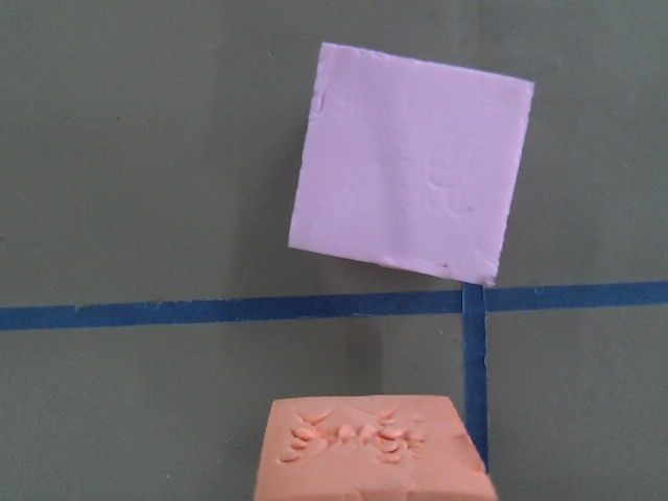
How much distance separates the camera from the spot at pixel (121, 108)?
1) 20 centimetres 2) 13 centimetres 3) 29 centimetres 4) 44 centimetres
1
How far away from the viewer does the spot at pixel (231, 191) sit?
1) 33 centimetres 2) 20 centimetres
2
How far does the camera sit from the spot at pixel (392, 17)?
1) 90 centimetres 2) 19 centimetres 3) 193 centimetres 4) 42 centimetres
2
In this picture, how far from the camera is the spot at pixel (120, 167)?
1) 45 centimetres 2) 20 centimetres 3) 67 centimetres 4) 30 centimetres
2
